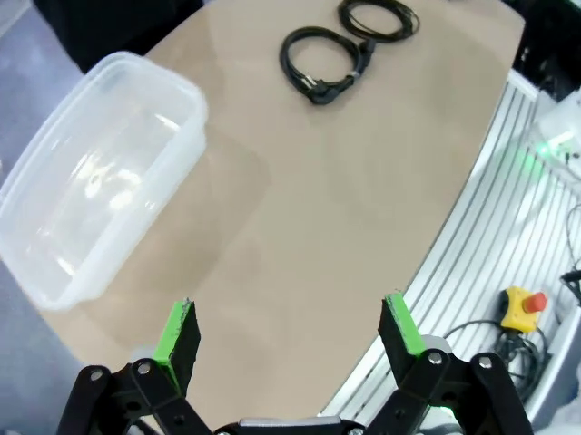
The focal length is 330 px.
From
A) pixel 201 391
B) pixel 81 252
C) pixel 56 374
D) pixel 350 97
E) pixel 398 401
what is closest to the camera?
pixel 398 401

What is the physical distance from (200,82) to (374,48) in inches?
12.10

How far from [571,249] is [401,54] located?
2.050 feet

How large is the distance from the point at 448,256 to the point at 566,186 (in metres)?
0.445

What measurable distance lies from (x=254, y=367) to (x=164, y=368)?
342 mm

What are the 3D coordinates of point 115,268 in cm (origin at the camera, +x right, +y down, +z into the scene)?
(-24.3, 6.4, 41.3)

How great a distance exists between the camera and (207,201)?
457 millimetres

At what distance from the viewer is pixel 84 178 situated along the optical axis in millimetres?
454

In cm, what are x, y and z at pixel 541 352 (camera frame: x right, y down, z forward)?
(56.2, 29.0, 53.8)

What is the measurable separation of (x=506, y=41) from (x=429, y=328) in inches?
26.42

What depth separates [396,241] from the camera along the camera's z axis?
1.474ft

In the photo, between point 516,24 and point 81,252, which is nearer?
point 81,252

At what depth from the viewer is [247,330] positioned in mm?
418

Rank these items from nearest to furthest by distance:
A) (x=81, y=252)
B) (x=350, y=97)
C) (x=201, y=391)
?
1. (x=201, y=391)
2. (x=81, y=252)
3. (x=350, y=97)

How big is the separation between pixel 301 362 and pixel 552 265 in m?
0.633

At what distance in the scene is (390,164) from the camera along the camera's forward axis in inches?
18.76

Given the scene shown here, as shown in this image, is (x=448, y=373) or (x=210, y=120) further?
(x=210, y=120)

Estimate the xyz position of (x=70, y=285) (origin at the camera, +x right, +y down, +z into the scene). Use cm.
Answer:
(-24.8, 7.1, 31.0)

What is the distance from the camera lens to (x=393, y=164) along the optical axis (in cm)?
47.7

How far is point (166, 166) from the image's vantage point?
14.28 inches

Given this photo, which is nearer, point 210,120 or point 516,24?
point 210,120

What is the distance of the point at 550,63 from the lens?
1.402 meters

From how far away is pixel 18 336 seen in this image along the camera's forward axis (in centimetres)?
122.5
